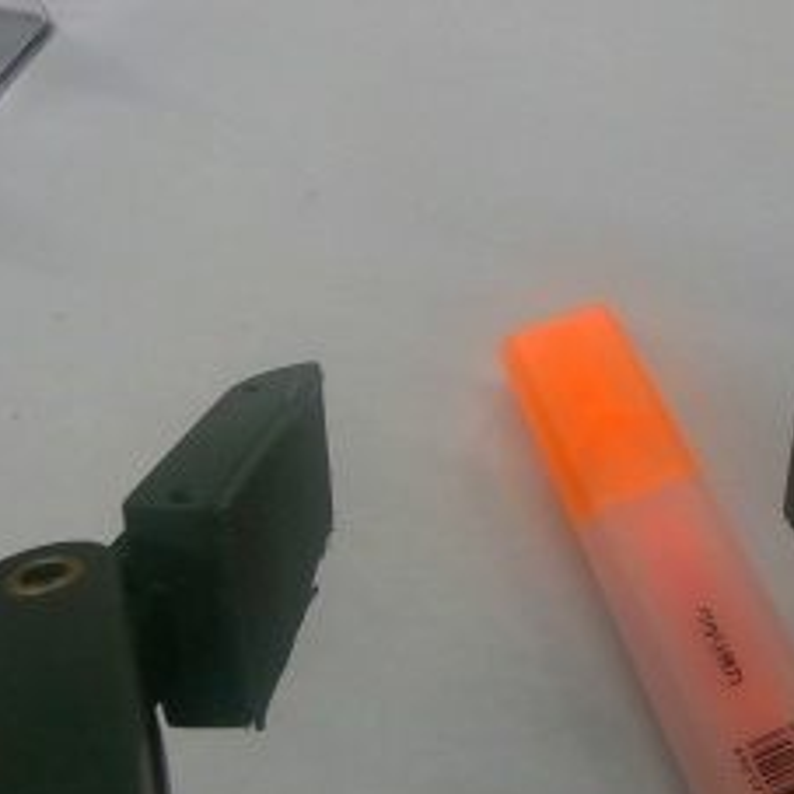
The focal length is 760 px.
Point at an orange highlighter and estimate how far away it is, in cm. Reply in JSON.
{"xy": [767, 757], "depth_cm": 11.1}
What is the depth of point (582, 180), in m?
0.19
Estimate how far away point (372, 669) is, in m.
0.13
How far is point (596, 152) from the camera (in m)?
0.19
